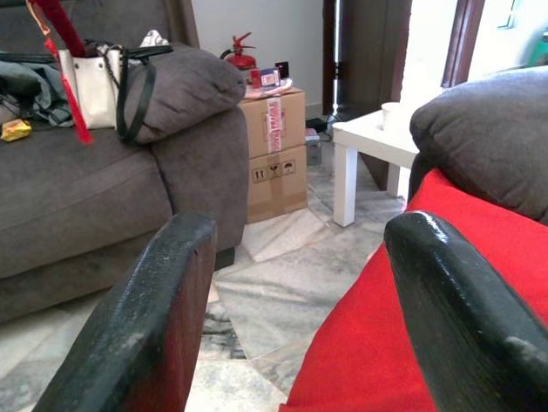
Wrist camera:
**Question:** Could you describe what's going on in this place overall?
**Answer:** This looks like a living room with a marble-like tiled floor, seen between two dark gripper jaws. A grey sofa with a handbag and other belongings on it is on the left, and stacked cardboard boxes stand beside it with small items on top. On the right are a white side table with a cup on it, a dark grey cushioned seat and a bright red fabric surface, with a bright doorway behind.

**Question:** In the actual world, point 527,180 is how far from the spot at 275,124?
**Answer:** 75.6 centimeters

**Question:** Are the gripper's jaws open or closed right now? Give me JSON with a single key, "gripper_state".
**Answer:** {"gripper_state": "open"}

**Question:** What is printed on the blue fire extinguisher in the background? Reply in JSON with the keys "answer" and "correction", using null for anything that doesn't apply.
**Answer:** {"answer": null, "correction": "The fire extinguisher is red, not blue, and no print on it can be read from here."}

